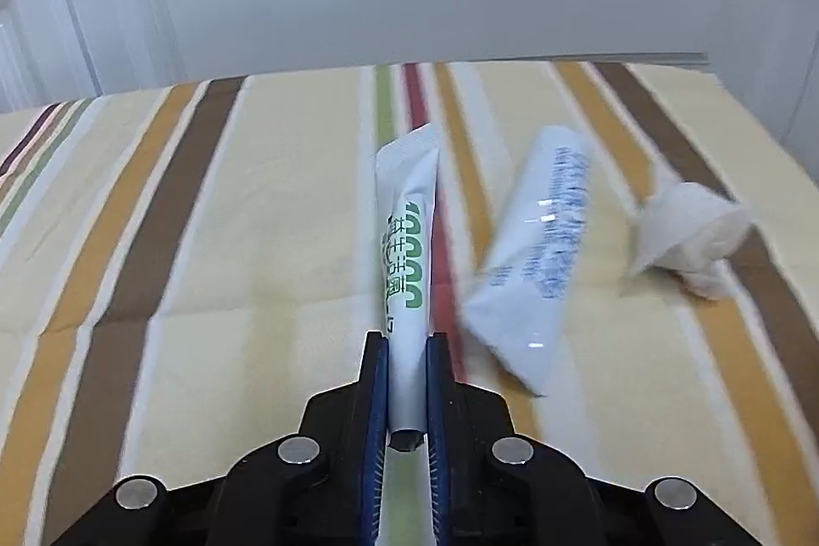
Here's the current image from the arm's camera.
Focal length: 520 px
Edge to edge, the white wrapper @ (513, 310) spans 0.033 m.
